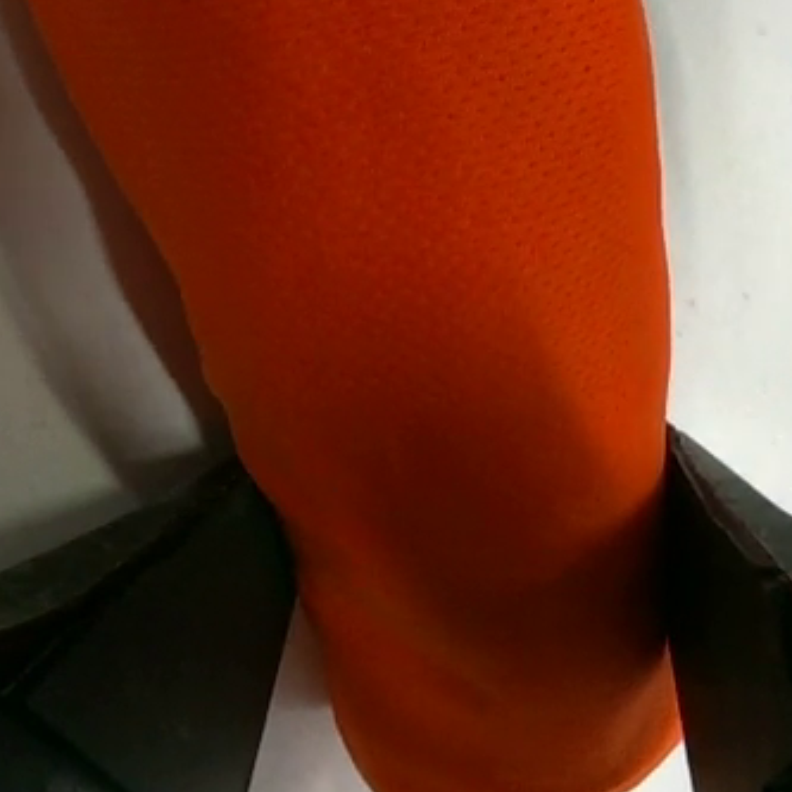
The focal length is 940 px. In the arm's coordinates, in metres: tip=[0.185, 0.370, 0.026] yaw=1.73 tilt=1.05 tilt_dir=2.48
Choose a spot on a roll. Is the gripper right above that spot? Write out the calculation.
Roll: pixel (403, 243)
Going straight down, the gripper lands at: (363, 419)
Gap right in the picture ≈ -0.037 m (as if seen from straight overhead; perspective puts the point's pixel right of the landing spot)
Gap up in the picture ≈ 0.039 m
Picture right, in the arm's axes = (cos(yaw), sin(yaw)) = (cos(1.73), sin(1.73)) = (-0.159, 0.987)
Picture up, in the arm's axes = (-sin(yaw), cos(yaw)) = (-0.987, -0.159)
Move = gap right × picture right + gap up × picture up = -0.037 × (-0.159, 0.987) + 0.039 × (-0.987, -0.159) = (-0.033, -0.043) m
Goal = tip + move = (0.185, 0.370) + (-0.033, -0.043) = (0.152, 0.327) m
Distance to move = √((-0.033)² + (-0.043)²) = 0.054 m
Lined up (within 0.02 m)? 0.054 ≥ 0.02, so no
